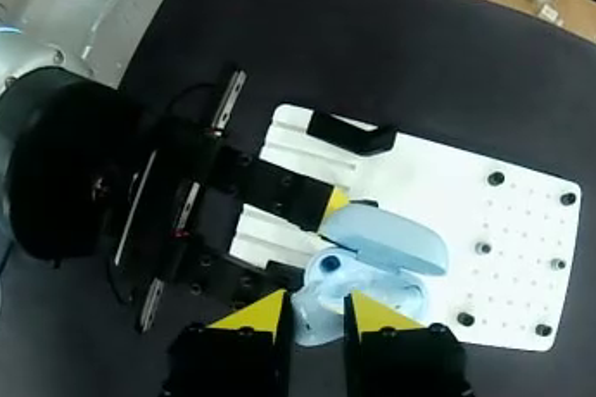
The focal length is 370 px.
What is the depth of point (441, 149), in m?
0.302
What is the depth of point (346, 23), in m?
0.340
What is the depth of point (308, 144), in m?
0.304
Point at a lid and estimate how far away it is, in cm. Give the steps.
Position in the image: (387, 240)
Edges: (326, 220), (447, 260)
Size in pixels = √((447 − 326)² + (260 − 220)²) = 127 px
True size ≈ 4.5 cm
Distance = focal length × true size ÷ size in pixels = 370 × 4.5 ÷ 127 = 13.1 cm
